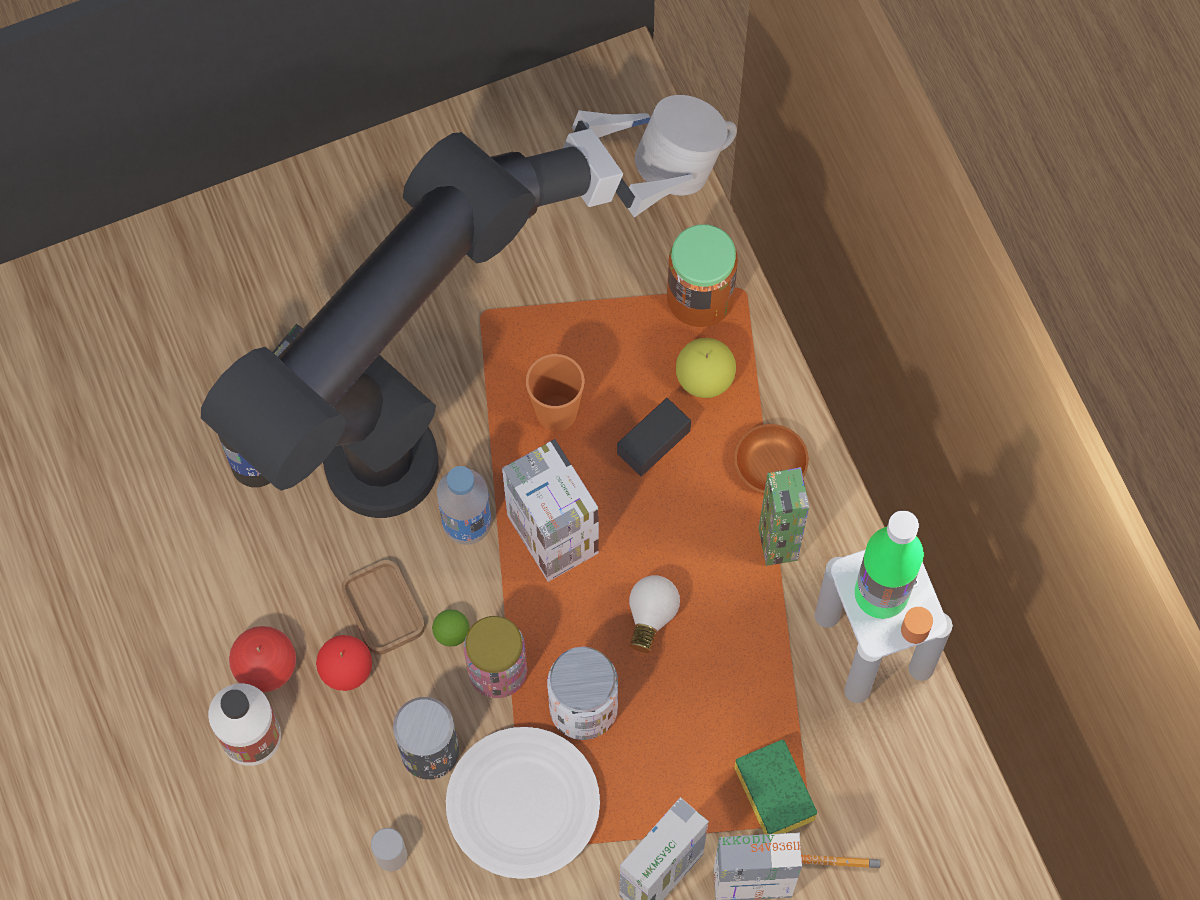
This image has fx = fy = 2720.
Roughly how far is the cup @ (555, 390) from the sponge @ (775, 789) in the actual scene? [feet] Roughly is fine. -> 2
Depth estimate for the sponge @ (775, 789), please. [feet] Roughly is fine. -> 10
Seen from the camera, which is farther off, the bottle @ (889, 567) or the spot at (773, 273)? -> spot at (773, 273)
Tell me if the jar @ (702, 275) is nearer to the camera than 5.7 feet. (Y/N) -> N.
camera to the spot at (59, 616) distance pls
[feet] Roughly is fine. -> 10
